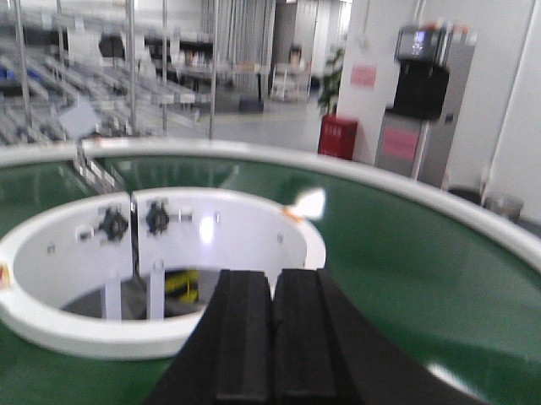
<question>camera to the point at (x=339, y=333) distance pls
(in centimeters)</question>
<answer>I'd estimate 8.9 centimeters.</answer>
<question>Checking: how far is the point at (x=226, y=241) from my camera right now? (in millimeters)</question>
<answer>That's 1114 millimeters.</answer>
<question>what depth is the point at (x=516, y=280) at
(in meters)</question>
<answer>Roughly 0.892 meters.</answer>
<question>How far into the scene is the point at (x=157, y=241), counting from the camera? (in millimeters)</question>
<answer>It's roughly 1096 millimeters from the lens.</answer>
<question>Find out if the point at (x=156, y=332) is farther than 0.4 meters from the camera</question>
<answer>yes</answer>
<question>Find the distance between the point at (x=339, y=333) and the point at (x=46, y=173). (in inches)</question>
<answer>Somewhere around 53.3 inches.</answer>
